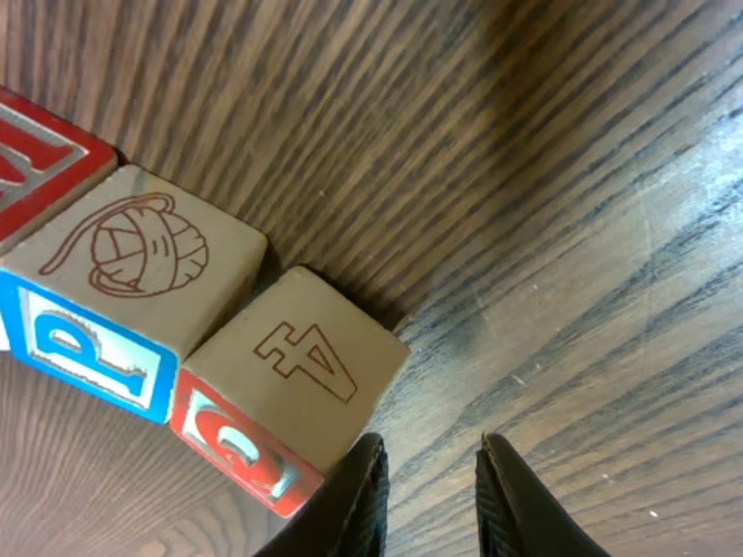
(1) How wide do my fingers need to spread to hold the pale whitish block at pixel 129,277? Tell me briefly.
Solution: Width-wise, the pale whitish block at pixel 129,277 comes in at 1.2 inches.
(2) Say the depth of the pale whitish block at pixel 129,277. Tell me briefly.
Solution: The distance between the lens and the pale whitish block at pixel 129,277 is 3.1 inches.
